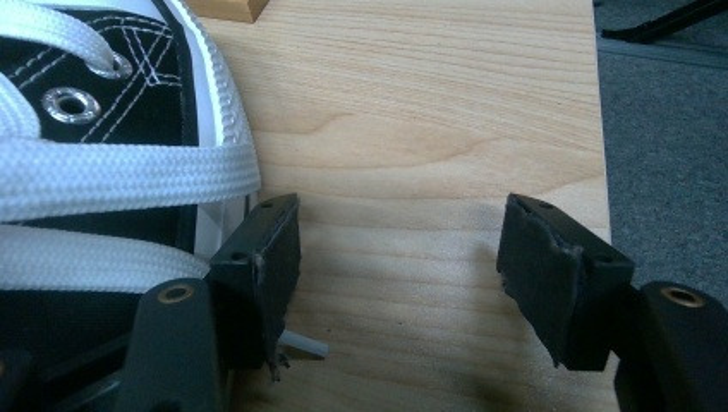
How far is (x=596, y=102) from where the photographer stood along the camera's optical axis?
0.139m

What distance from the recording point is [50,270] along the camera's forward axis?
62mm

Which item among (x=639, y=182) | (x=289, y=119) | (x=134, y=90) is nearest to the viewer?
(x=134, y=90)

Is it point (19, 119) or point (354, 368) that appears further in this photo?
point (354, 368)

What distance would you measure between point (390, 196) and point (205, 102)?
6.2 cm

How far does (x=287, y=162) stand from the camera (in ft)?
0.431

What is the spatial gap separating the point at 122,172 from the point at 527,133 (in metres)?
0.124

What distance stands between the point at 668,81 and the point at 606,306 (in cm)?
117.8

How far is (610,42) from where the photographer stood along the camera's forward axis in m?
1.023

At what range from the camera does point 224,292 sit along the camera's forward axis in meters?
0.066

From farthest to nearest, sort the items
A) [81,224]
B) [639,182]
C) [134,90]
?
1. [639,182]
2. [134,90]
3. [81,224]

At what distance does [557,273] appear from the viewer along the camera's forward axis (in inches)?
2.76

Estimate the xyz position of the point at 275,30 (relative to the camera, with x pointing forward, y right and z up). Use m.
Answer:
(0.170, -0.040, 0.080)

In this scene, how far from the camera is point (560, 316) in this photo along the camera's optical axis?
0.228 ft

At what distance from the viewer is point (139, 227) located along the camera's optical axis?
0.247ft

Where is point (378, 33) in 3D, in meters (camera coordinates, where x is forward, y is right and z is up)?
(0.165, 0.007, 0.076)

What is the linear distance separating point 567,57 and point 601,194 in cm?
6.6

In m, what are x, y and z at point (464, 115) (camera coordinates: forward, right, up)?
(0.138, 0.037, 0.033)

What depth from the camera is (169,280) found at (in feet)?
0.230

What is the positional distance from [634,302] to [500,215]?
2.24 inches

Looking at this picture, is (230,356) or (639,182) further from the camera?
(639,182)

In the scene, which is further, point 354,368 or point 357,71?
point 357,71

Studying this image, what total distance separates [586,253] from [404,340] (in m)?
0.053
